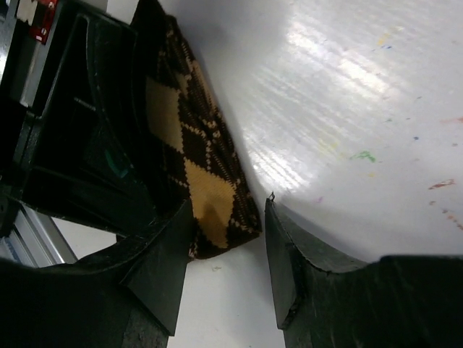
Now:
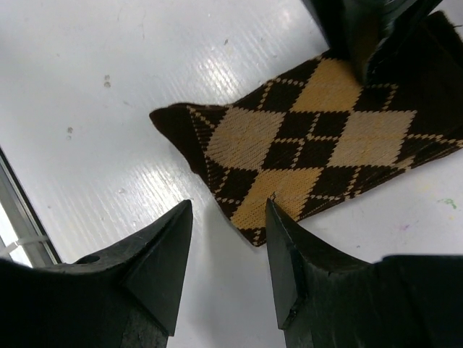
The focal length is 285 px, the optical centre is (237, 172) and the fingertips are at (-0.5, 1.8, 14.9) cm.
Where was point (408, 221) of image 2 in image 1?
[320, 192]
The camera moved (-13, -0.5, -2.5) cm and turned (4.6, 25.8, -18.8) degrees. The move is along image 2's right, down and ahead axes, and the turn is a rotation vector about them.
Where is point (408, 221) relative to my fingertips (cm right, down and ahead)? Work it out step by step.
Match in image 1: (320, 192)
Lens distortion: small
Without the rotation = (320, 192) rotated by (-4.6, -25.8, 18.8) degrees = (177, 219)
Parallax in x = 177 - 408 = -231 px
Pixels from centre = 177 - 237 = -60 px
Depth = (focal length * move right - pixels from centre * move ahead) / parallax = (285 * (-13) - (-60) * (-2.5)) / (-231) = (-3705 - 150) / (-231) = -3855 / (-231) = 16.7 cm
Right of the camera = (x - centre x) * depth / focal length = (408 - 237) * 16.7 / 285 = 10.0 cm
Down from the camera = (y - centre y) * depth / focal length = (221 - 172) * 16.7 / 285 = 2.9 cm
Offset = (right, down, depth) - fingertips = (10.0, 2.9, 16.7) - (-0.5, 1.8, 14.9) = (10.5, 1.1, 1.8) cm
If I closed now, would that point be between the fingertips? no
